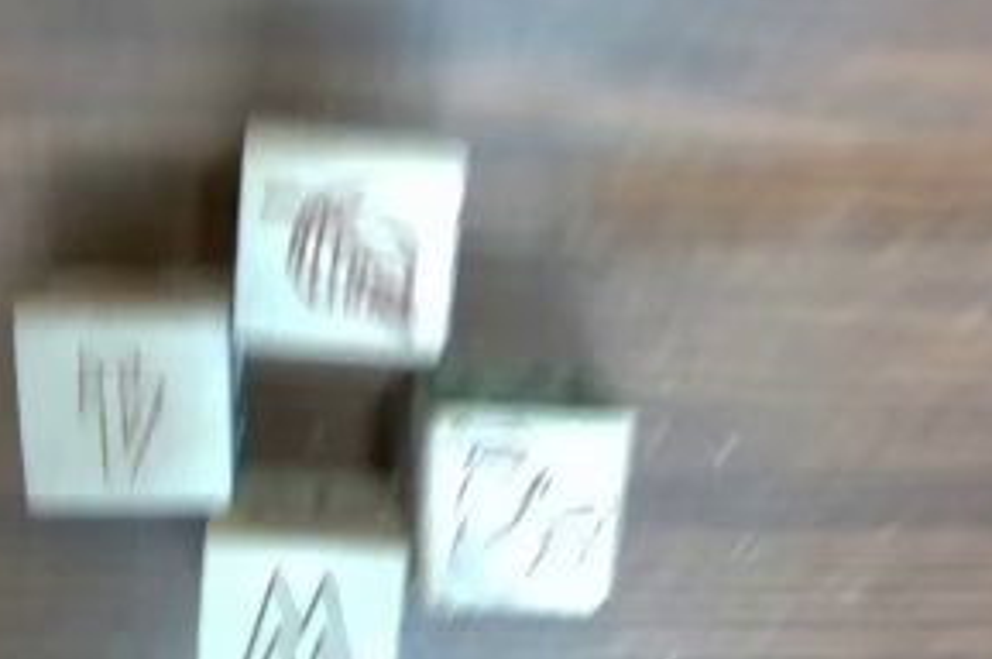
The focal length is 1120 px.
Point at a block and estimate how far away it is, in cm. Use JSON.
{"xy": [355, 197], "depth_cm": 15.0}
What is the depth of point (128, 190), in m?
0.178
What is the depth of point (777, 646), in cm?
20.5
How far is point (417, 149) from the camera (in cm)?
14.9
